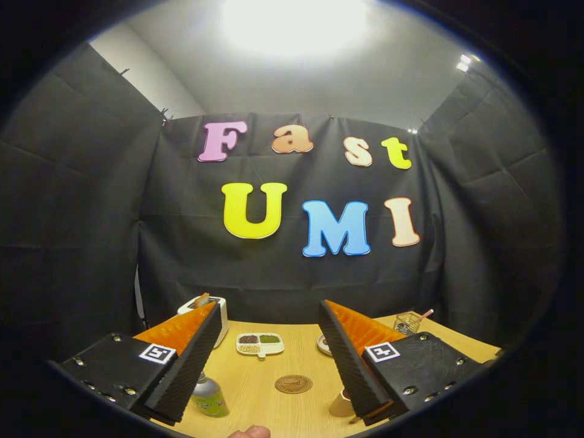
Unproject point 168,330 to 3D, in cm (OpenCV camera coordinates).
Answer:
(-7.2, 7.7, 8.4)

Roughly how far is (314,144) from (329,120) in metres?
0.291

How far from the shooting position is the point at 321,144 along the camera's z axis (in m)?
1.092

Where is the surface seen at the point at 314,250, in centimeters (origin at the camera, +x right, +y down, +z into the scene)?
(10.5, 16.5, 91.2)

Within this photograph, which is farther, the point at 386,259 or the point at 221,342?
the point at 386,259

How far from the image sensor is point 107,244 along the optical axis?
596 mm

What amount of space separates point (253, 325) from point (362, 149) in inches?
48.31

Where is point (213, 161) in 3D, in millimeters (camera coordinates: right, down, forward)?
(-416, -364, 985)

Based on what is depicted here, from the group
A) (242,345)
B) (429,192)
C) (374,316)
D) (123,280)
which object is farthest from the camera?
(429,192)

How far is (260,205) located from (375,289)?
0.749 meters

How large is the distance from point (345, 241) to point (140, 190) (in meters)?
1.125

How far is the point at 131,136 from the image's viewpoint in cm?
75.1

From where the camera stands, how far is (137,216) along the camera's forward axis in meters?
0.819

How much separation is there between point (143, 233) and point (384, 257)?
124.9 cm

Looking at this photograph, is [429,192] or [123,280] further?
[429,192]

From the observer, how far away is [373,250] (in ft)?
3.065

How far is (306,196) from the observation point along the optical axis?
987 millimetres

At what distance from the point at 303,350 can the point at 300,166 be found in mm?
959

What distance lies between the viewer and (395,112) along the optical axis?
1933mm

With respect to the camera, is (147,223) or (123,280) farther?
(147,223)

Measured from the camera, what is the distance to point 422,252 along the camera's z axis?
36.44 inches

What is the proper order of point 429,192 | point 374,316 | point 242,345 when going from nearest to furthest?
point 242,345 → point 374,316 → point 429,192

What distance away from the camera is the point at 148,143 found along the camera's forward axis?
0.900 meters
